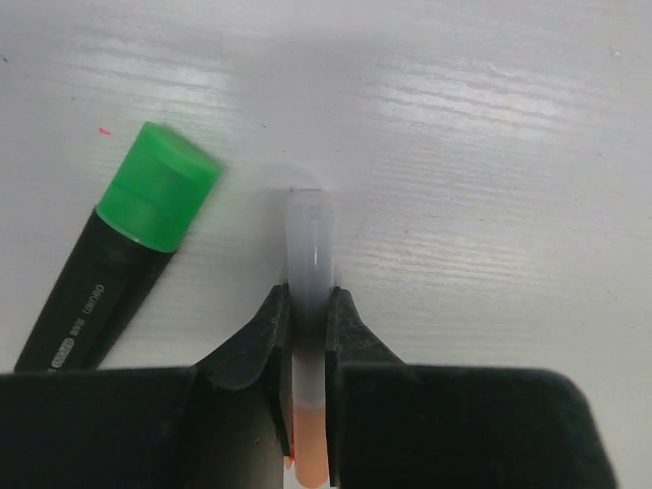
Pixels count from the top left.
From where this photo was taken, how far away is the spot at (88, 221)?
That's 12.3cm.
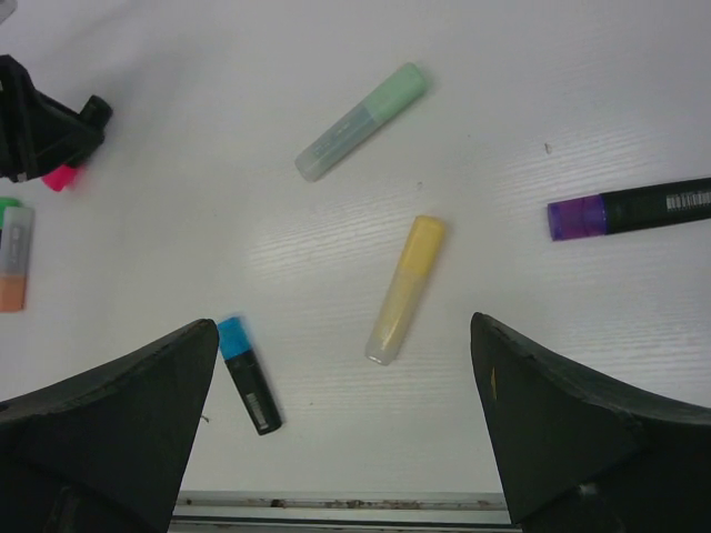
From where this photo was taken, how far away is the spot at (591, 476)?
That's 7.2cm.
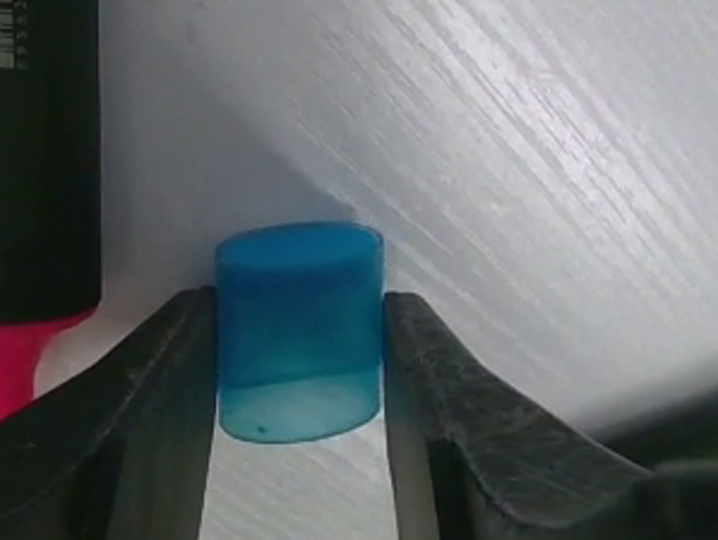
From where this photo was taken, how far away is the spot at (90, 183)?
That's 12.4cm.
